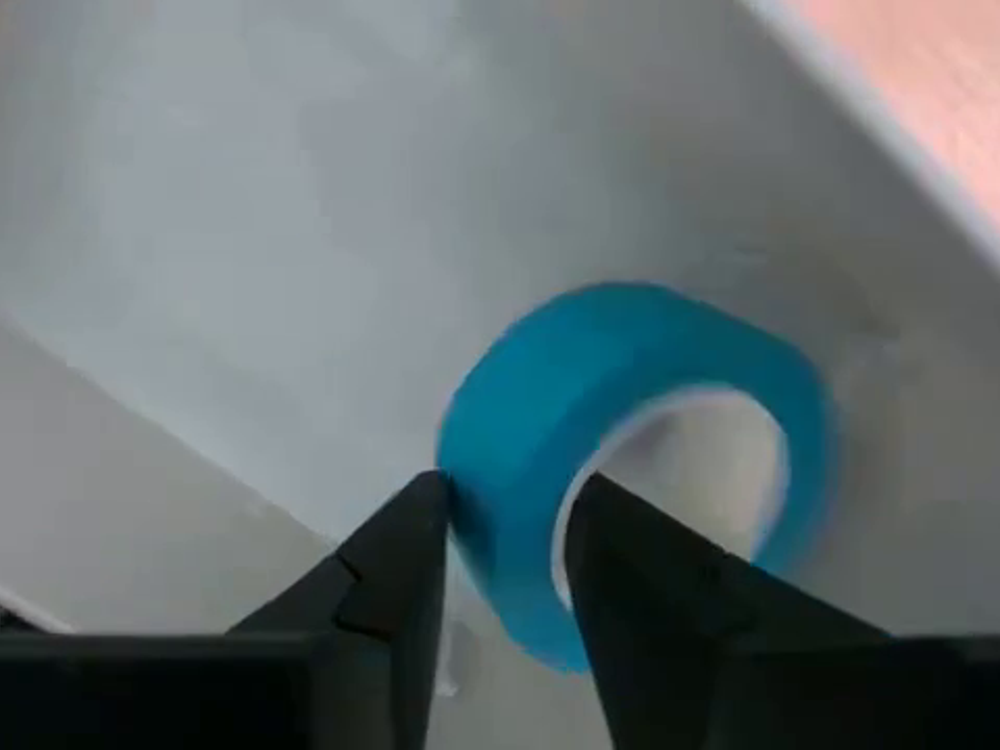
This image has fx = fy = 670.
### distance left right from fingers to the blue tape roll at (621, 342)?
right 16 mm

